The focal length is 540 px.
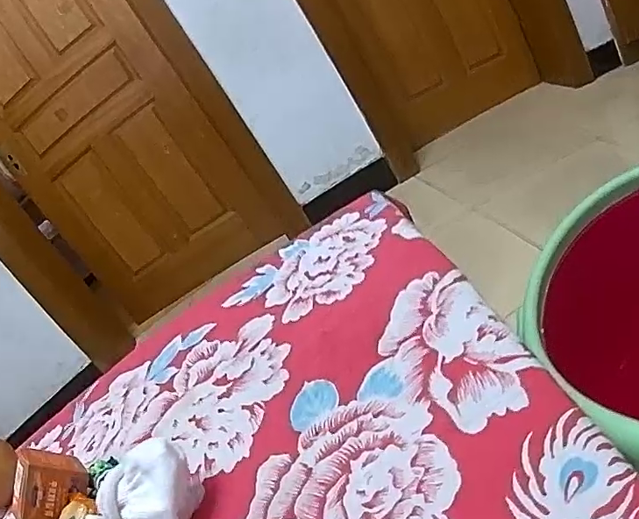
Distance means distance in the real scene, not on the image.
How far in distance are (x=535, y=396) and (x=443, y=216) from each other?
1443 mm

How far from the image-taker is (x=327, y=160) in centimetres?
193.0

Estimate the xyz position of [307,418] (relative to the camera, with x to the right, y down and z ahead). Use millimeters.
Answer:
(-7, 86, 283)

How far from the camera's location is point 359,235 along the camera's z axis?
0.437 metres

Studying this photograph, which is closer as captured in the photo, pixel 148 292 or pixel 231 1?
pixel 231 1

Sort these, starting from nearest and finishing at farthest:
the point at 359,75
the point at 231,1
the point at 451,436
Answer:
the point at 451,436 < the point at 231,1 < the point at 359,75

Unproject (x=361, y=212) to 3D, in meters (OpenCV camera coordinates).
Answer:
(0.036, -0.042, 0.475)

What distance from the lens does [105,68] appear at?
184.5 cm

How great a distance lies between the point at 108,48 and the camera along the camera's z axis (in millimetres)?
1811

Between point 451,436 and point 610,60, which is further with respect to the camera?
point 610,60

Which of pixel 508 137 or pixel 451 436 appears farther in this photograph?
pixel 508 137

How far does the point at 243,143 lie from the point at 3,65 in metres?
1.073

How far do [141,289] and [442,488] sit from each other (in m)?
2.195

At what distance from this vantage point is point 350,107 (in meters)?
1.875

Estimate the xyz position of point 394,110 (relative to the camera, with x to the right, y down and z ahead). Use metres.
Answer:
(0.279, -0.612, 2.109)

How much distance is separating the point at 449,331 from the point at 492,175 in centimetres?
152.1

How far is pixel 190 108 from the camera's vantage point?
6.343 feet

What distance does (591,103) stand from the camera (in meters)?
1.806

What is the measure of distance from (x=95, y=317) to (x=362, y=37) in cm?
149.3

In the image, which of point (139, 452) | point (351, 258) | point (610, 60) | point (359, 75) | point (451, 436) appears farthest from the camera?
point (610, 60)

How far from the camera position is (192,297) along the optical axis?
2.183 metres

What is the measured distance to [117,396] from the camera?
45.8 centimetres

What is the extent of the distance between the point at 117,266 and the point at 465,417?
2.172 meters
